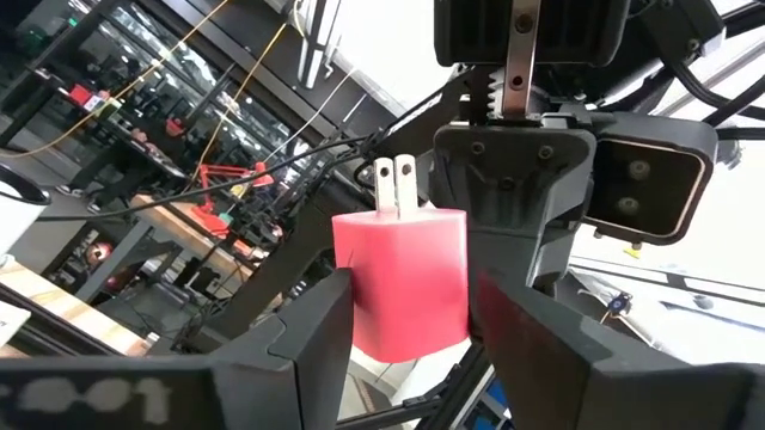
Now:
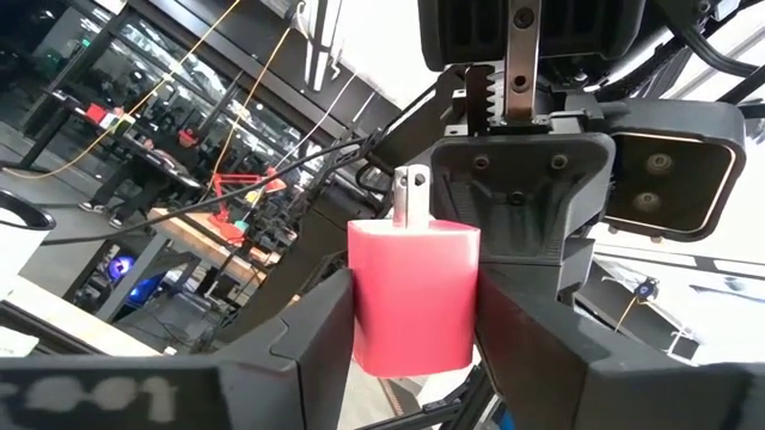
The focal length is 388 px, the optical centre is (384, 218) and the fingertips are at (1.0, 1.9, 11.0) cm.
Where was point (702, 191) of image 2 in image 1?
[675, 198]
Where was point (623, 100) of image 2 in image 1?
[611, 112]
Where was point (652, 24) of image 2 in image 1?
[645, 56]
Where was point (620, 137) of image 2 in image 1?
[607, 144]
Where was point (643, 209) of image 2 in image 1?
[624, 213]
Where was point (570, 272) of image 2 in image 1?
[550, 259]
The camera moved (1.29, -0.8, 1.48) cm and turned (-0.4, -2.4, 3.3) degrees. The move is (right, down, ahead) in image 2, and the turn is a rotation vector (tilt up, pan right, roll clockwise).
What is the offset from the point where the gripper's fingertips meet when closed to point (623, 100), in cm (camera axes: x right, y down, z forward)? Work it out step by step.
In image 1: (611, 112)
Lens distortion: small
With the camera's turn undone = (611, 112) rotated by (0.4, 2.4, -3.3) degrees = (627, 93)
Disparity in y = 93 - 100 = -7 px, too small to triangulate
Estimated depth ~ 16.3 cm
Right of the camera = (x - centre x) * depth / focal length = (623 - 384) * 16.3 / 388 = 10.0 cm
Down from the camera = (y - centre y) * depth / focal length = (100 - 218) * 16.3 / 388 = -5.0 cm
From the fingertips = (right, down, depth) - fingertips = (10.0, -5.0, 16.3) - (1.0, 1.9, 11.0) = (9.0, -6.9, 5.3) cm
Between the fingers? no
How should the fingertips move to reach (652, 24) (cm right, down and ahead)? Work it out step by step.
In image 1: (645, 56)
Lens distortion: small
With the camera's turn undone = (645, 56) rotated by (0.4, 2.4, -3.3) degrees = (660, 32)
Disparity in x = 660 - 652 = 8 px, too small to triangulate
Estimated depth ~ 17.9 cm
Right of the camera ~ 12.5 cm
Down from the camera ~ -9.1 cm
From the fingertips = (right, down, depth) - fingertips = (12.5, -9.1, 17.9) - (1.0, 1.9, 11.0) = (11.5, -11.0, 6.9) cm
Between the fingers? no
